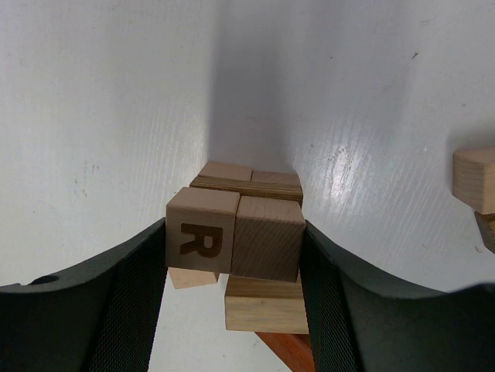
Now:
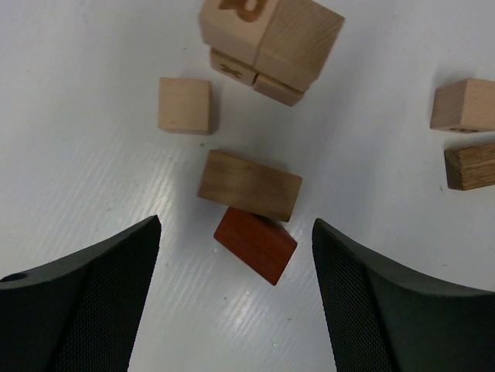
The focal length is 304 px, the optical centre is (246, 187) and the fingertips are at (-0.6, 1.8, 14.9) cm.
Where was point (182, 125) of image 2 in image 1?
[194, 284]
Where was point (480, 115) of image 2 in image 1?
out of view
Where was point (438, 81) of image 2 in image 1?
[456, 143]
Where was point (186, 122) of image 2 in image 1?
[196, 280]
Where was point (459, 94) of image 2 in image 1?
[477, 177]
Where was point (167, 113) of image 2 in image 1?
[179, 277]
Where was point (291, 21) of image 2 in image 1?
[252, 244]
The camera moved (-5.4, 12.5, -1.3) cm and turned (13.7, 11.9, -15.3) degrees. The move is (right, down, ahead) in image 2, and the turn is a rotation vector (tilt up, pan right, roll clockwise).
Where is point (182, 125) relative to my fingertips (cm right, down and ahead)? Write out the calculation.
Same point in image 1: (194, 284)
Lens distortion: small
Corrected for the turn = (194, 284) rotated by (-13.7, -11.9, 15.3) degrees = (76, 352)
Disparity in y = 352 - 125 = 227 px
Pixels from centre = 352 - 187 = 165 px
Depth = (focal length · move down - pixels from centre · move ahead) / disparity = (304 · 12.5 - 165 · (-1.3)) / 227 = (3800 - (-214.5)) / 227 = 4014.5 / 227 = 17.7 cm
Right of the camera = (x - centre x) · depth / focal length = (182 - 246) · 17.7 / 304 = -3.7 cm
Down from the camera = (y - centre y) · depth / focal length = (125 - 187) · 17.7 / 304 = -3.6 cm
From the fingertips = (right, down, depth) - fingertips = (-3.7, -3.6, 17.7) - (-0.6, 1.8, 14.9) = (-3.1, -5.4, 2.8) cm
Is that point where the fingertips would close? no
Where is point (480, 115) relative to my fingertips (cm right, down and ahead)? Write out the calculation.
Same point in image 1: out of view, so can't triangulate
Depth ≈ 19.0 cm
Right of the camera ≈ 14.9 cm
Down from the camera ≈ -4.6 cm
From the fingertips = (right, down, depth) - fingertips = (14.9, -4.6, 19.0) - (-0.6, 1.8, 14.9) = (15.5, -6.4, 4.1) cm
Is that point where the fingertips would close? no
